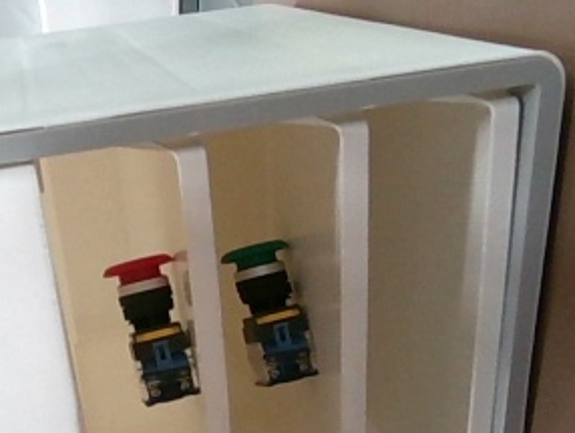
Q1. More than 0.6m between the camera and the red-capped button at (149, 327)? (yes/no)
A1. No

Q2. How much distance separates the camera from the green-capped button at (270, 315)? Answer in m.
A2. 0.425m

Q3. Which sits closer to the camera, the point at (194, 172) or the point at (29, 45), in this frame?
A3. The point at (194, 172)

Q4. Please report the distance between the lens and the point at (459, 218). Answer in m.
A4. 0.384m

